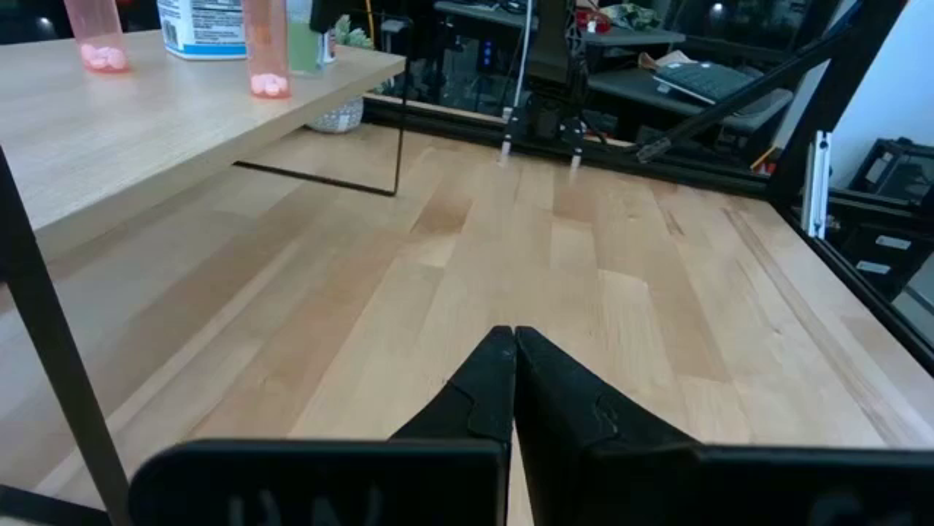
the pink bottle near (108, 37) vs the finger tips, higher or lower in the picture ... Higher.
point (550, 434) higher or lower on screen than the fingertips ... Lower.
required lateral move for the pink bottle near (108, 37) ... Left.
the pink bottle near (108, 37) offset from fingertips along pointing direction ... 223mm.
